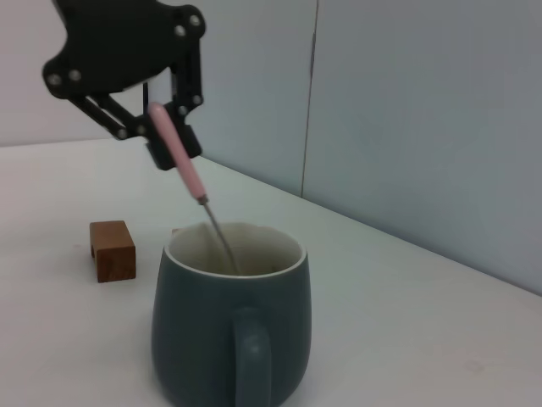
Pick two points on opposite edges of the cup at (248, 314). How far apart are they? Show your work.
True size ≈ 8.4 cm
Endpoints: (153, 314), (311, 314)
Size in pixels = 311 - 153 = 158 px
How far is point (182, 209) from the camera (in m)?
0.58
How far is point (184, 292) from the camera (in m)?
0.25
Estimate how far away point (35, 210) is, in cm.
54.6
